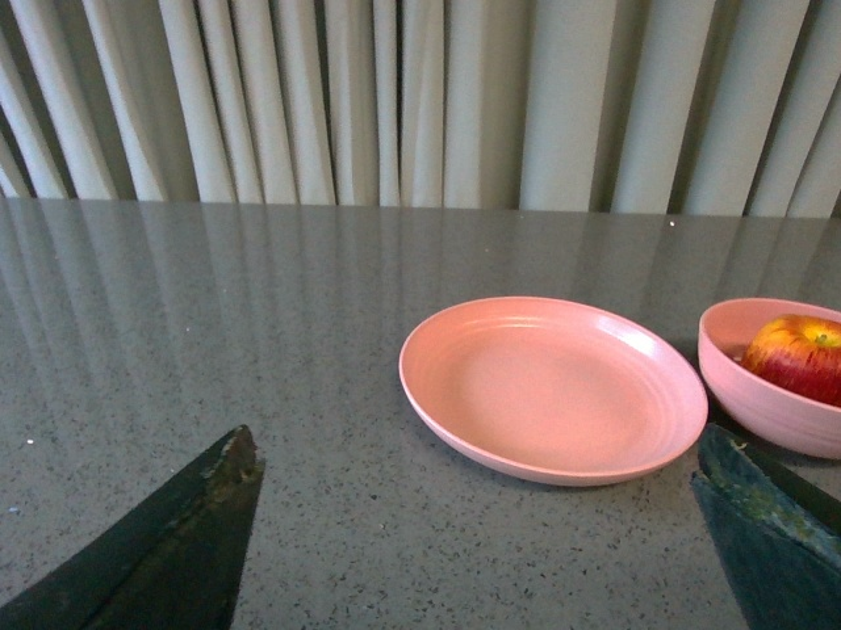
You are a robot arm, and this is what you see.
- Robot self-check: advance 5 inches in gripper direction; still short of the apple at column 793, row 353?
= Yes.
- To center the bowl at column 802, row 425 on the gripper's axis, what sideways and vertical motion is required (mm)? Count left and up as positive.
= [-197, -119]
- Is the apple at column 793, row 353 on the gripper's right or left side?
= right
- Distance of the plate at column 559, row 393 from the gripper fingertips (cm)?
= 27.3
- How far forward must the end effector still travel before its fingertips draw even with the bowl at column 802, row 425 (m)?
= 0.137
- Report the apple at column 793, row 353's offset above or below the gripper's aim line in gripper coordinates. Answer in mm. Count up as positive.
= -101
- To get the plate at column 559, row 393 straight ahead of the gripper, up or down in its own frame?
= down
